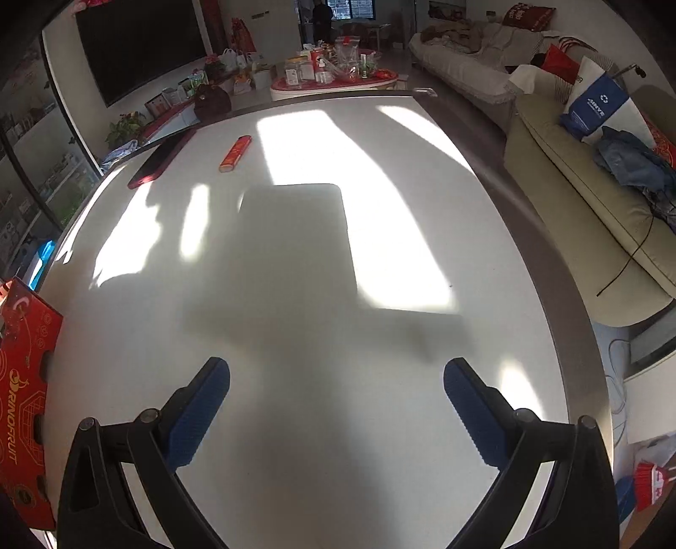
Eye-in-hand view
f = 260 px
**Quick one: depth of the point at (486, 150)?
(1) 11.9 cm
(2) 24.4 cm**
2

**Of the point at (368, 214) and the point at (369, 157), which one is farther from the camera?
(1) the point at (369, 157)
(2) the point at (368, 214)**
1

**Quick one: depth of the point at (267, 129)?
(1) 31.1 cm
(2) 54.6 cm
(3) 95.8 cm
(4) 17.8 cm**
1

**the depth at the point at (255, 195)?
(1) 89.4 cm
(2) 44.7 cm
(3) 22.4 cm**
3

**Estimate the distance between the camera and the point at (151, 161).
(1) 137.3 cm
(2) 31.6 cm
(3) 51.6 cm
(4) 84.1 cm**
2

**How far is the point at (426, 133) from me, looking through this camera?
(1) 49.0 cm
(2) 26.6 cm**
2

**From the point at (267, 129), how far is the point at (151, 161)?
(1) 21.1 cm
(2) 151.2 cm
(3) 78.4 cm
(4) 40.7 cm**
1

